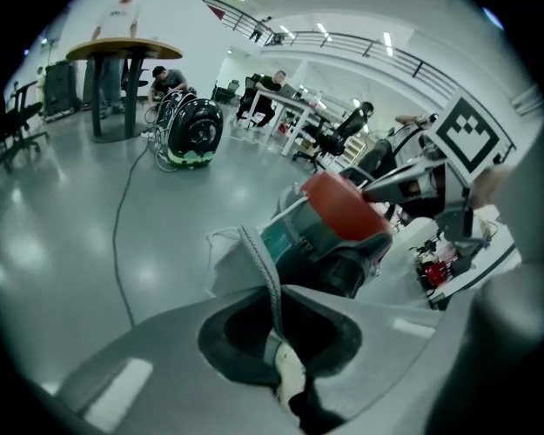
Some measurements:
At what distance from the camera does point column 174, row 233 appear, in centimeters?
42.6 cm
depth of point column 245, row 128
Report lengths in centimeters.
204.7 cm
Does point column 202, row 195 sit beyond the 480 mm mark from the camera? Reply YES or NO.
YES
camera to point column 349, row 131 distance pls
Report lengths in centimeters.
132.3 cm
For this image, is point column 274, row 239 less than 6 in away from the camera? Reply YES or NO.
NO
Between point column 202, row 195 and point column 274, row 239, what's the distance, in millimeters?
527 mm
